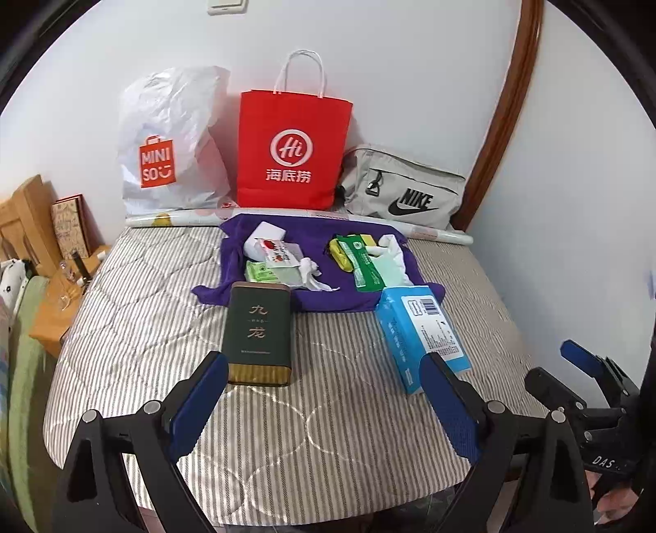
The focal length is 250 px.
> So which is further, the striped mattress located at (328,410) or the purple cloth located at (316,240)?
purple cloth
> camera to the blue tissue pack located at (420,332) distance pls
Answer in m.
0.319
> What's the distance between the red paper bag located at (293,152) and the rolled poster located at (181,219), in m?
0.276
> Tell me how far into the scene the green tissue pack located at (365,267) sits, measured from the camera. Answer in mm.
432
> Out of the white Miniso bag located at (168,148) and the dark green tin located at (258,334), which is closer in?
dark green tin
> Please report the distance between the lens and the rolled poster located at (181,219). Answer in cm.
45.3
